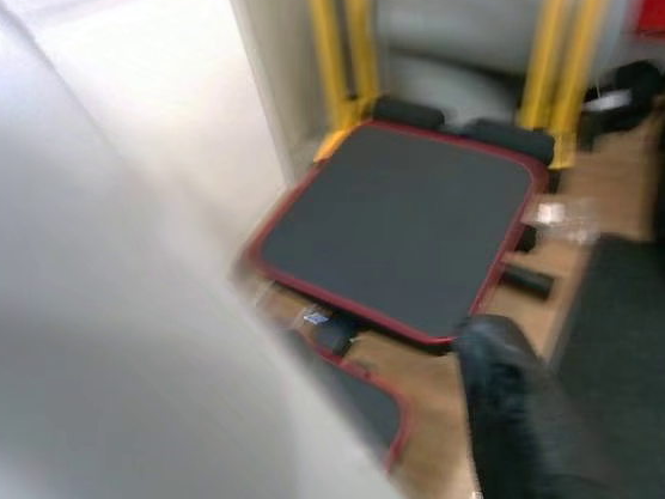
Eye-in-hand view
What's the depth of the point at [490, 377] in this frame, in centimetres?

8.2

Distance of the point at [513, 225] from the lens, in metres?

0.576

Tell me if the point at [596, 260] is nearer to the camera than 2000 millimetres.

yes

